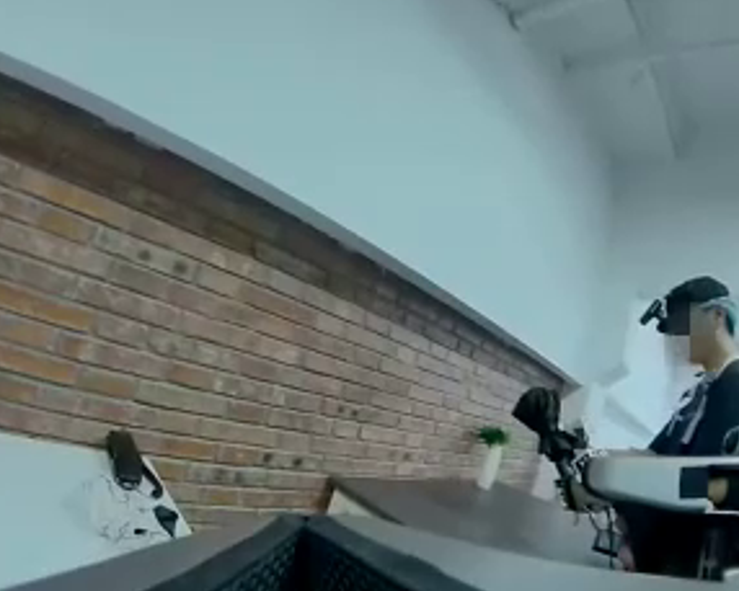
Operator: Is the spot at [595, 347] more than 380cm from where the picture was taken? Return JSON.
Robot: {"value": false}
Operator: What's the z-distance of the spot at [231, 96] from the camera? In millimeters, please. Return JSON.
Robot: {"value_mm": 724}
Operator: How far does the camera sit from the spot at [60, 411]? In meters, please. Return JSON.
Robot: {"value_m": 0.612}
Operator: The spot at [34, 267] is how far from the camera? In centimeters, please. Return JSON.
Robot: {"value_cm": 58.1}
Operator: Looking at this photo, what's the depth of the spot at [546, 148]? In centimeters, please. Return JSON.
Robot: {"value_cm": 177.3}
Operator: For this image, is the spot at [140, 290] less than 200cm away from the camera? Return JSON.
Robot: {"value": true}
